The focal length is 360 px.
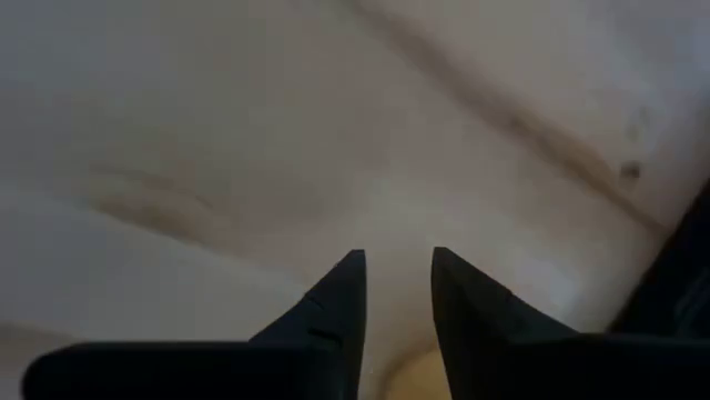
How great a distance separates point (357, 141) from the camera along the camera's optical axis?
4.92 inches

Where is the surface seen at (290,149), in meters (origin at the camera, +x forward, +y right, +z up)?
(0.118, -0.022, 0.017)

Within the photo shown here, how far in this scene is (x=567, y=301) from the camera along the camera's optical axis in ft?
0.615

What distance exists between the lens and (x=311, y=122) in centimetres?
11.8

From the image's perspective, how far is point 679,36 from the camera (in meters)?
0.158

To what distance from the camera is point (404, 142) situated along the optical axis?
131 millimetres

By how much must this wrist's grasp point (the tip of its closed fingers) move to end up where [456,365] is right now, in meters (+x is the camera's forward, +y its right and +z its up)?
(-0.028, 0.012, -0.018)

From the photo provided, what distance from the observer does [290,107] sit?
4.50 inches

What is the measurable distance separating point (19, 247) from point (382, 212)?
11.1 cm

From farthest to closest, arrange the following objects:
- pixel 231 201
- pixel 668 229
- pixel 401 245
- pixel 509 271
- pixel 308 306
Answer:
pixel 668 229, pixel 509 271, pixel 401 245, pixel 231 201, pixel 308 306

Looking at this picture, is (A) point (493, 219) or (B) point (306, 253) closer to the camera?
(B) point (306, 253)

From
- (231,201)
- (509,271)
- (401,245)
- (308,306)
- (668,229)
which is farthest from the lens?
(668,229)

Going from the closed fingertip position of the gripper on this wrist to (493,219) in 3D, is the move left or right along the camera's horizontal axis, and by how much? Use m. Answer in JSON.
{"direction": "right", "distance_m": 0.047}

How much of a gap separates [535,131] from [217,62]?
12.2cm

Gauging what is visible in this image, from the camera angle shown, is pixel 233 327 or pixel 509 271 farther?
pixel 509 271

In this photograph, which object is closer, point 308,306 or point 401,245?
point 308,306

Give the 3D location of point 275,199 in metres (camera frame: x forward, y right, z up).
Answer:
(0.122, -0.028, 0.001)

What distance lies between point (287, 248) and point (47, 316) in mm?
75

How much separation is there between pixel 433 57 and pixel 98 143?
107mm

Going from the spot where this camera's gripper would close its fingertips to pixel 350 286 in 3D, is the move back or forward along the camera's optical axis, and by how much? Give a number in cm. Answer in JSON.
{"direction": "back", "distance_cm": 3.0}

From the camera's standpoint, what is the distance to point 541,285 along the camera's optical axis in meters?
0.177

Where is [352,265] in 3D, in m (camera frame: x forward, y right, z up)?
(0.093, -0.001, -0.016)

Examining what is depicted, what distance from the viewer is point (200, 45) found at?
0.101 metres

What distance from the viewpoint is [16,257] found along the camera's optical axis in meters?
0.102

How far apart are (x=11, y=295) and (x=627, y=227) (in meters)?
0.254

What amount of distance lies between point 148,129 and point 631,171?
0.206 m

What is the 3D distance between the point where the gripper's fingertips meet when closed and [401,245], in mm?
35
